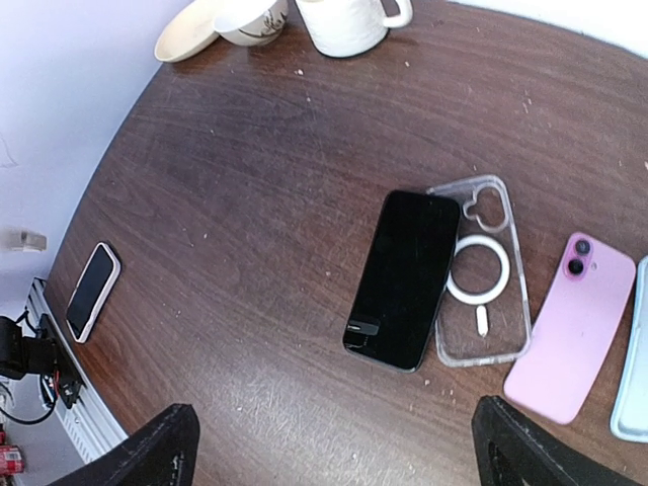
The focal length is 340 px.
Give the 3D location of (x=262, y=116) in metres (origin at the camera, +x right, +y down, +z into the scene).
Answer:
(-0.082, -0.153, 0.404)

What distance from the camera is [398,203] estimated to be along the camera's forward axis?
0.957 feet

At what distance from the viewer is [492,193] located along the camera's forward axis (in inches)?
10.93

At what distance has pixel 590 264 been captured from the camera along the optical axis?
22.3 centimetres

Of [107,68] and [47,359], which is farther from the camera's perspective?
[107,68]

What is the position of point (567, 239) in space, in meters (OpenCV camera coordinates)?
(0.201, -0.001, 0.242)

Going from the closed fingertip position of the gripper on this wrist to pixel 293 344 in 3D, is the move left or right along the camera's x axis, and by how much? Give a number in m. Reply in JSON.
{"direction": "left", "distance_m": 0.034}

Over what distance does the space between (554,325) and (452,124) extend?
0.208 meters

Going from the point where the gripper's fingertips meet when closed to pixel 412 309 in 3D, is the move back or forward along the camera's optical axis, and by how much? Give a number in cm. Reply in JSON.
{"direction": "forward", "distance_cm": 17.0}

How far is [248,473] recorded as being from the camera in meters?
0.279

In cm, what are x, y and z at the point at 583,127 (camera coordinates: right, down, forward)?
(24.9, -11.1, 25.9)

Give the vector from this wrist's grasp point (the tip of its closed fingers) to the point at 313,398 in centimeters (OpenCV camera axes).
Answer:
(-1.5, 8.5, 19.0)

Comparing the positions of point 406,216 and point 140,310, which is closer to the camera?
point 406,216

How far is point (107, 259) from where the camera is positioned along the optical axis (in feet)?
1.410

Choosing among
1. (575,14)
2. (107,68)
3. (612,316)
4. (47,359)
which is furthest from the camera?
(107,68)

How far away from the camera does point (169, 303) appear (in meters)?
0.373

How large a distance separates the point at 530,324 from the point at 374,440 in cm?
15.8

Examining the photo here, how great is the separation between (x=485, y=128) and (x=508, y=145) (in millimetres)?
29

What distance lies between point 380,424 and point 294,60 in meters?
0.437

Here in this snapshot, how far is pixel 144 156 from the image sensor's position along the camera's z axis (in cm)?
48.1

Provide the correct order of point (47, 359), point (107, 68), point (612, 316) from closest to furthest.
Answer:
point (612, 316) < point (47, 359) < point (107, 68)

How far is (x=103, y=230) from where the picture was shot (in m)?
0.471

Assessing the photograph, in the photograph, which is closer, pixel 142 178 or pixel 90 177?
pixel 142 178

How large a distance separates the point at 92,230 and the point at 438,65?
0.570 meters

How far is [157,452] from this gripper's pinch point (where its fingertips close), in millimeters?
51

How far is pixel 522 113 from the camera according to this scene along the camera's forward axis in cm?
28.6

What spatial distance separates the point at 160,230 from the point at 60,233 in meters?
0.342
